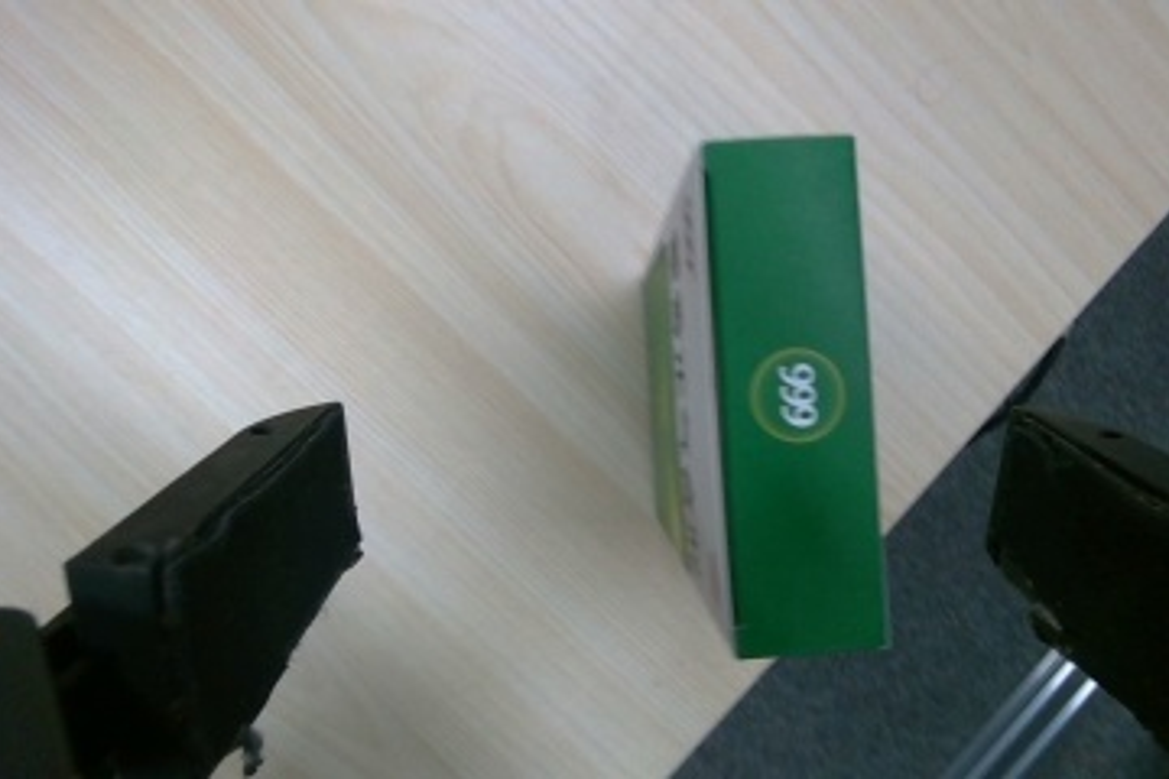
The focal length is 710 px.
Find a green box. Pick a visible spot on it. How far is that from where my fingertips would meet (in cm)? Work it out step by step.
Where the fingertips would meet: pixel (664, 442), depth ≈ 11.2 cm
Green box: pixel (754, 277), depth ≈ 12.2 cm
Ahead = object depth - fingertip depth = 12.2 - 11.2 = 1.0 cm
Right of the fingertips ≈ 1.6 cm
Down from the fingertips ≈ -2.8 cm
Total distance = √(ahead² + right² + down²) = √(1.0² + 1.6² + (-2.8)²) = 3.4 cm
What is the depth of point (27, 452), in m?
0.244
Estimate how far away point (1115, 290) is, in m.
0.949
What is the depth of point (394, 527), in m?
0.256
